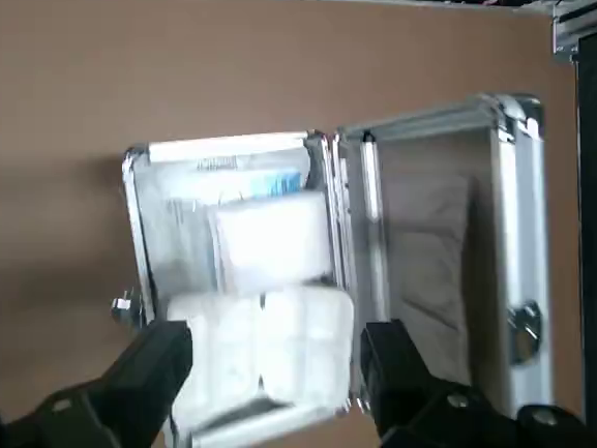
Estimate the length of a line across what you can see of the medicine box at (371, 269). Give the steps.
Physical size ≈ 26.5 cm
Endpoints: (139, 296), (547, 249)
Size in pixels = √((547 - 139)² + (296 - 249)²) = 411 px
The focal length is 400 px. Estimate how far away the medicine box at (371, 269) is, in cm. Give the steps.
Distance from the camera = focal length × physical size / size in pixels = 400 × 26.5 / 411 = 25.8 cm
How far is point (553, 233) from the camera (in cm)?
60.8
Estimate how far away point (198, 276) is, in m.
0.33
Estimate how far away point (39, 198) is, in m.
0.37
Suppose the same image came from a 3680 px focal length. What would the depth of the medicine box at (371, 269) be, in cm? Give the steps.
Distance from the camera = focal length × physical size / size in pixels = 3680 × 26.5 / 411 = 237.3 cm
